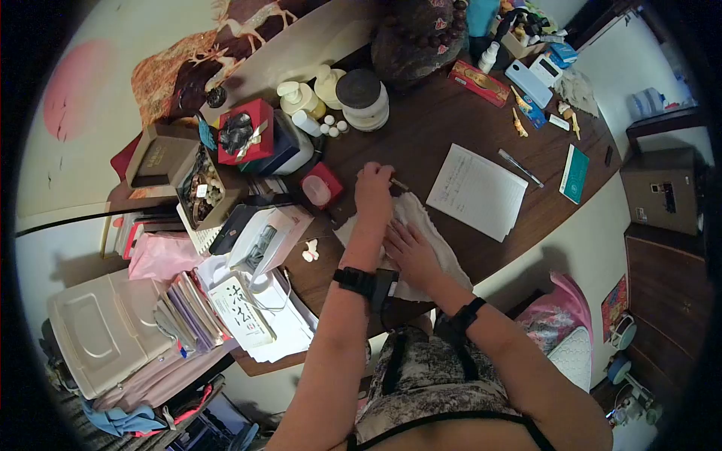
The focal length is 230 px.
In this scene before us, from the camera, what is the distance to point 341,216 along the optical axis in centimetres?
51.3

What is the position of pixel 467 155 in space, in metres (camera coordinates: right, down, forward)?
(0.207, -0.160, 0.442)

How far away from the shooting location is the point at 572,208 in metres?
0.42

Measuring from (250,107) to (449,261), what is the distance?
48.3cm

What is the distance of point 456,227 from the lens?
479 mm

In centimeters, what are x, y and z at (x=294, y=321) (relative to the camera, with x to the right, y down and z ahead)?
(-18.5, 22.2, 52.4)

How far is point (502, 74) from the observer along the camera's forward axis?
40.8 centimetres

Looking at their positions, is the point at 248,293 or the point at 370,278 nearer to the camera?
the point at 370,278

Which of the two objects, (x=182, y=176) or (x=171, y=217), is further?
(x=171, y=217)

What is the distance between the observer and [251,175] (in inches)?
16.09

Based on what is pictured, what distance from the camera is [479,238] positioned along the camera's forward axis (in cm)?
47.4

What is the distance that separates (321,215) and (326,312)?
24.6 centimetres

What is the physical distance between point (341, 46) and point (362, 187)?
0.977ft

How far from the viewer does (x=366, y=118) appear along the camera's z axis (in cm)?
39.3

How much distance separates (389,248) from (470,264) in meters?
0.19

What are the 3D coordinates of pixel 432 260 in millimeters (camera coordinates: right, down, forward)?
(130, 60, 462)

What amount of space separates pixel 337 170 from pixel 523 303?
1.39 meters

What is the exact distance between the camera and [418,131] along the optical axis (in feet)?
1.52

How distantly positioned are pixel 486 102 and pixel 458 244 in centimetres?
33.8

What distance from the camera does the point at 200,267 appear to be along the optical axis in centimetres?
53.7
